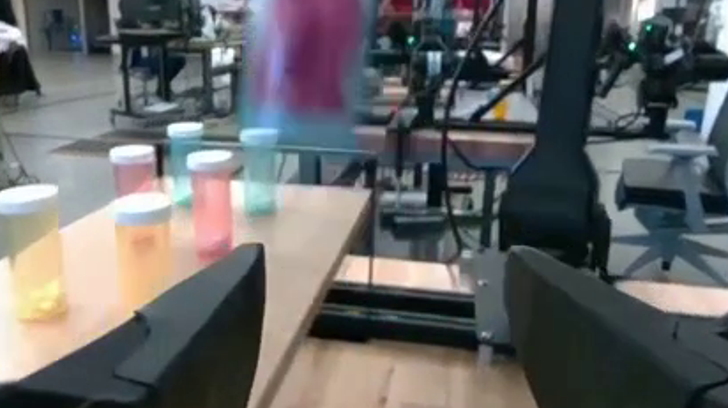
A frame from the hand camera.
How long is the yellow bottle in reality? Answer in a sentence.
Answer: From one end to the other, the yellow bottle is roughly 6.5 centimetres.
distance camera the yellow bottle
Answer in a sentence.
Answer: The photo places the yellow bottle at a depth of 26.7 centimetres.
